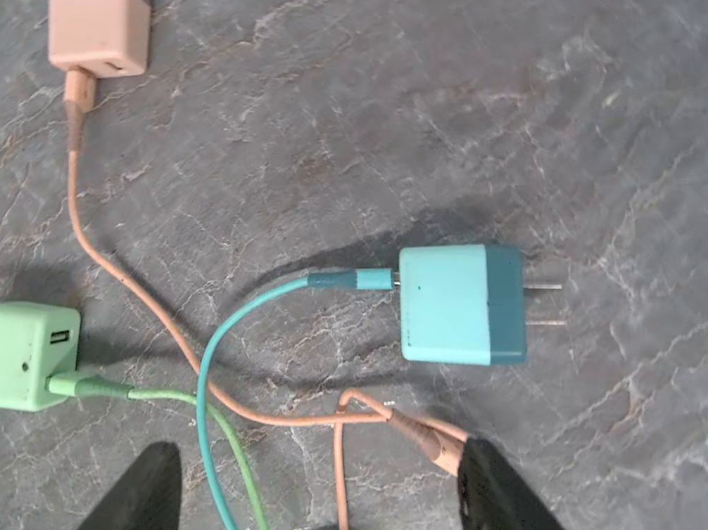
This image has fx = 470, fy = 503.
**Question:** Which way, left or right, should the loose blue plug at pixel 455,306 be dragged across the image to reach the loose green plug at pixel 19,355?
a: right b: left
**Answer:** b

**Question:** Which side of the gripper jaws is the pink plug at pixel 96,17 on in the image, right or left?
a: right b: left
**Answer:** b

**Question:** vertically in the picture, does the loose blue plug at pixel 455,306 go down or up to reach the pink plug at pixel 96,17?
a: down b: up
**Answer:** b

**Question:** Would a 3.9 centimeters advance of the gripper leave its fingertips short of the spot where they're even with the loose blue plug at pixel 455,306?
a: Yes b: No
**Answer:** a

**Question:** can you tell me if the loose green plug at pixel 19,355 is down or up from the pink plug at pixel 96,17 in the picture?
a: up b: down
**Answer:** b

